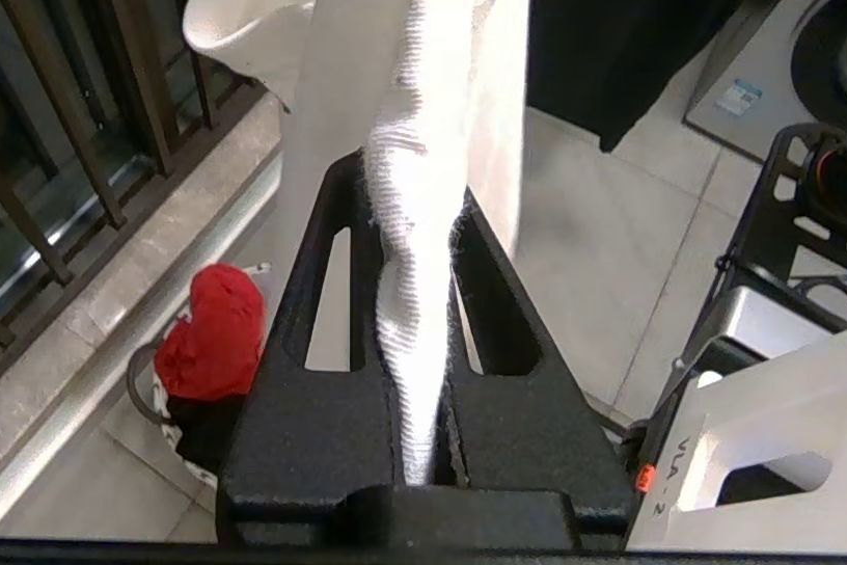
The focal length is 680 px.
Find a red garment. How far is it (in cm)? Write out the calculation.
Location: (208, 358)
Endpoints: (189, 398), (249, 277)
Size in the image = √((249 - 189)² + (398 - 277)²) = 135 px
Actual size ≈ 19.2 cm
Distance from the camera = focal length · actual size / size in the image = 680 · 19.2 / 135 = 96.7 cm
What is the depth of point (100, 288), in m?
1.09
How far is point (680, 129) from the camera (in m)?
1.58
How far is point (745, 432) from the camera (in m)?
0.42
